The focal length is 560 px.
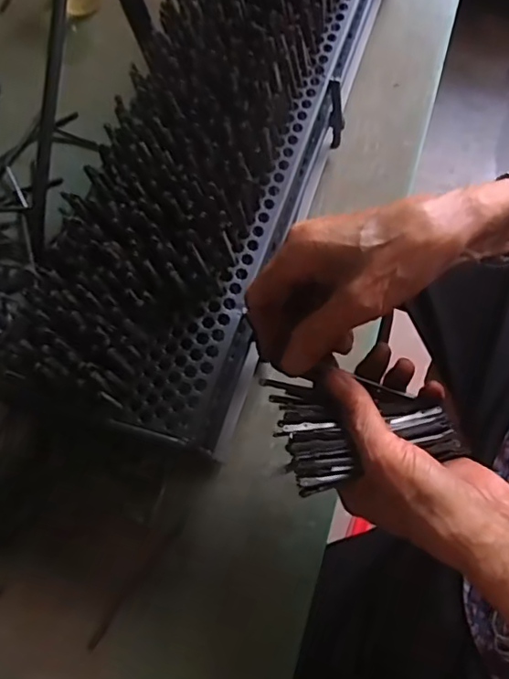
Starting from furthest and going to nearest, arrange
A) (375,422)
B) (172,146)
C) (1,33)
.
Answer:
(1,33) → (172,146) → (375,422)

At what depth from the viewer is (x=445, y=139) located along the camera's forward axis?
1182mm

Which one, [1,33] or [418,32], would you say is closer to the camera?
[418,32]

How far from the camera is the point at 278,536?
0.411 metres

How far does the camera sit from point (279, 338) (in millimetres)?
326

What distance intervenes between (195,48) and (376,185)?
0.607 ft

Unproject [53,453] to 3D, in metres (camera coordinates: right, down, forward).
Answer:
(-0.143, 0.086, 0.443)

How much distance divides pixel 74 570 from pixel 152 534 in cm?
5.8

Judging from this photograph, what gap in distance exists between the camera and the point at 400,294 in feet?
0.945

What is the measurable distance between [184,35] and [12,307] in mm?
257

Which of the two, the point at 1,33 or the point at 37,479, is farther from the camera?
the point at 1,33

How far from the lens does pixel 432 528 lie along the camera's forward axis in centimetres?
26.6

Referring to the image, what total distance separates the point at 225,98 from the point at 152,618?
1.212 ft

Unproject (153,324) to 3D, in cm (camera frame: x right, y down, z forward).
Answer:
(-6.2, -0.9, 37.9)

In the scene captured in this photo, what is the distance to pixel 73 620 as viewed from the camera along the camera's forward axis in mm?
413

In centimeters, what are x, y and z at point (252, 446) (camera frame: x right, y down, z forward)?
(0.2, 8.3, 43.6)

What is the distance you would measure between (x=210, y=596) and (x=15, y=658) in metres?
0.137

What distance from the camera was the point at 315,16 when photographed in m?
0.438

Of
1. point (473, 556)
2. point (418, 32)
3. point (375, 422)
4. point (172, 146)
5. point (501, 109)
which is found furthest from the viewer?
point (501, 109)

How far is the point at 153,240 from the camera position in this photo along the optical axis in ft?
1.241

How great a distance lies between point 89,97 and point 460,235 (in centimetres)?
43.7

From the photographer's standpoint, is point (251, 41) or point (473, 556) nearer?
point (473, 556)

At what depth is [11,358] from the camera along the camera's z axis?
0.368m
